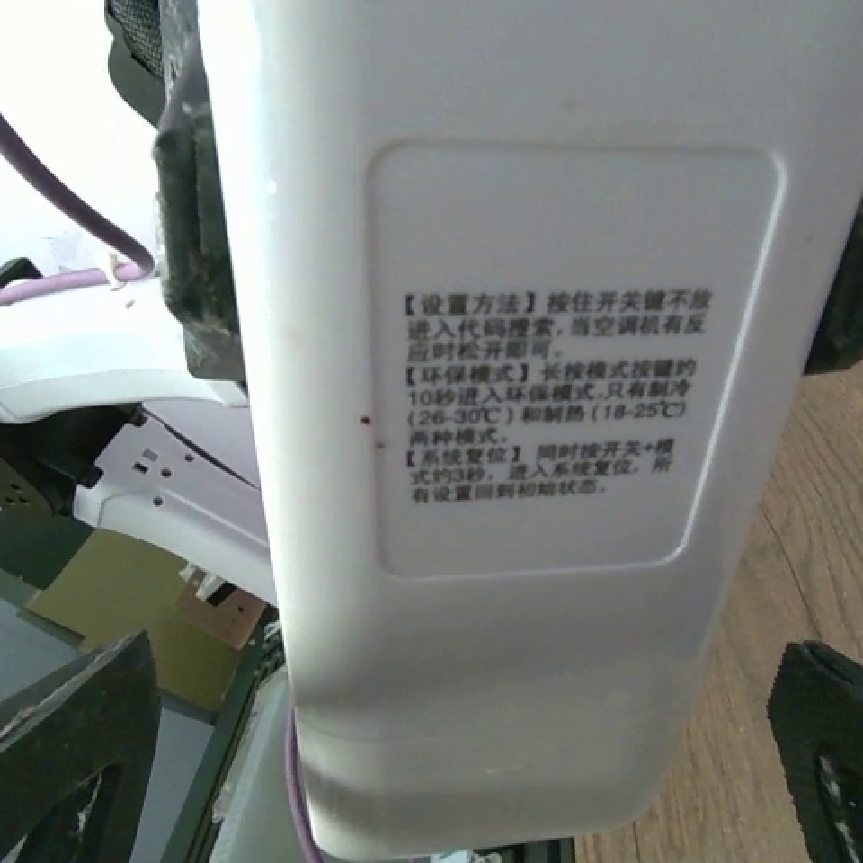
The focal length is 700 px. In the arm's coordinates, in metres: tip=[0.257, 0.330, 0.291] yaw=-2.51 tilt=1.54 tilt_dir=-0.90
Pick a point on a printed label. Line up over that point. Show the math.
Printed label: pixel (552, 360)
Going straight down, the gripper lands at: (570, 753)
Error right in the image ≈ 0.040 m, after correcting for the viewing angle (in raw pixels, the point is left of the landing spot)
Error up in the image ≈ -0.010 m, after correcting for the viewing angle (in raw pixels, the point is above the landing spot)
Image right, in the arm's axes = (cos(yaw), sin(yaw)) = (cos(-2.51), sin(-2.51)) = (-0.807, -0.590)
Image up, in the arm's axes = (-sin(yaw), cos(yaw)) = (0.590, -0.807)
Move = error right * image right + error up * image up = 0.040 * (-0.807, -0.590) + (-0.010) * (0.590, -0.807) = (-0.038, -0.016) m
Goal = tip + move = (0.257, 0.330) + (-0.038, -0.016) = (0.219, 0.314) m
Length of the move = sqrt((-0.038)^2 + (-0.016)^2) = 0.041 m
Lined up before the move (within 0.02 m)? 0.041 >= 0.02, so no
